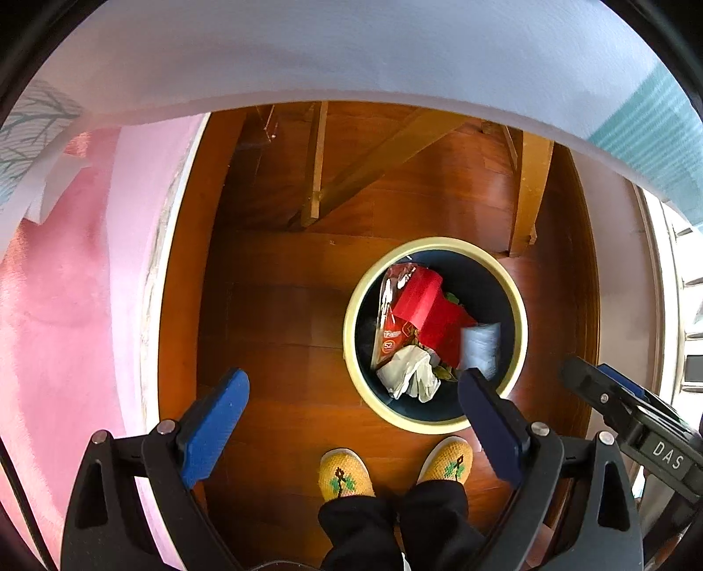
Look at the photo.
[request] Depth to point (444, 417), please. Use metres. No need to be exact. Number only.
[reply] 0.31
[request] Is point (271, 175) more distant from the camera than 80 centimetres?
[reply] No
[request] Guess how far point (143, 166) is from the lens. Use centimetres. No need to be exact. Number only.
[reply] 20
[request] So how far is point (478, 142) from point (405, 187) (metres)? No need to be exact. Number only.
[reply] 0.29
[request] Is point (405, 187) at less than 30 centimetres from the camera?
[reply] No
